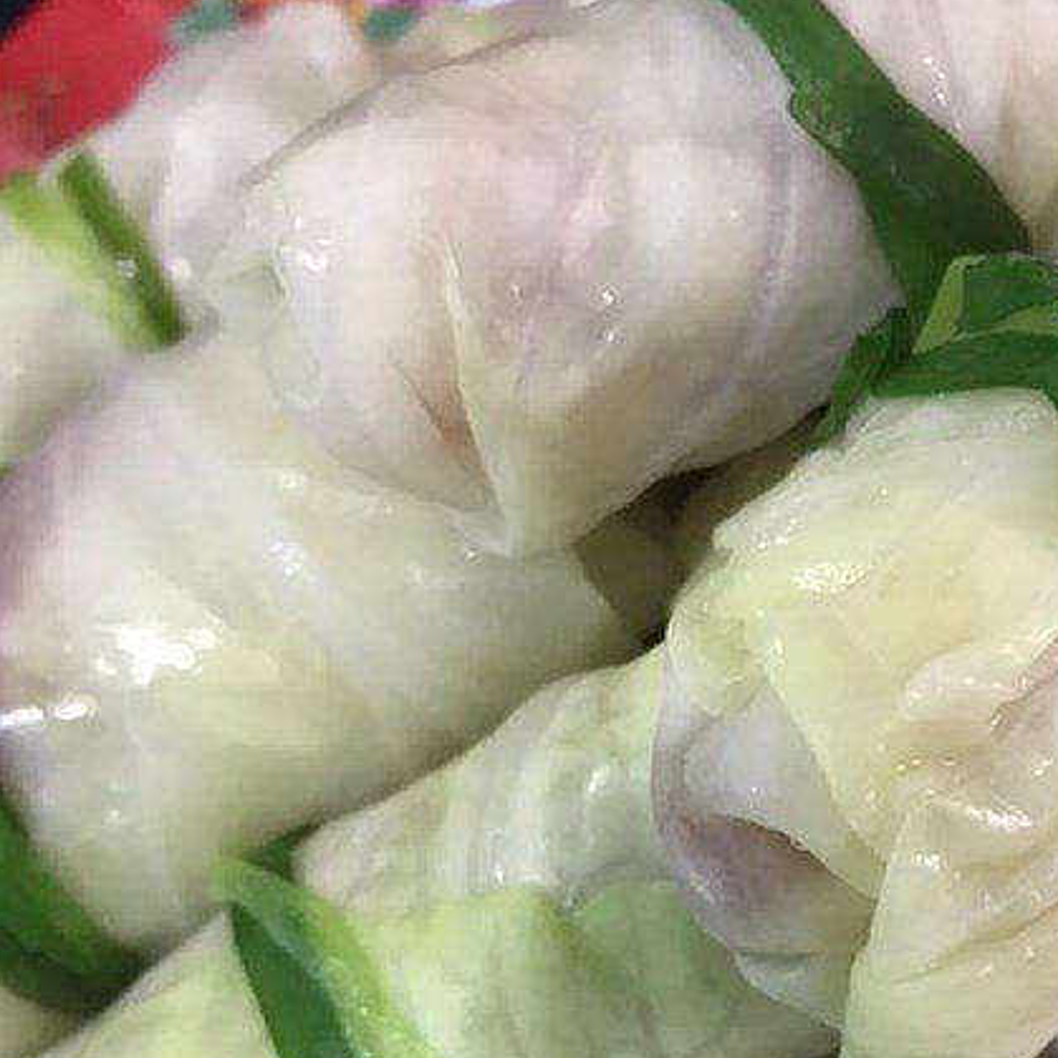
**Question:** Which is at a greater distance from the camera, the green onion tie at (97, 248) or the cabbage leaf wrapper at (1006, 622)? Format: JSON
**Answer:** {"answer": "green onion tie"}

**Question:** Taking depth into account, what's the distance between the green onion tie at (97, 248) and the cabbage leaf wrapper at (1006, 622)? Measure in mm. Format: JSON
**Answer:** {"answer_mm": 116}

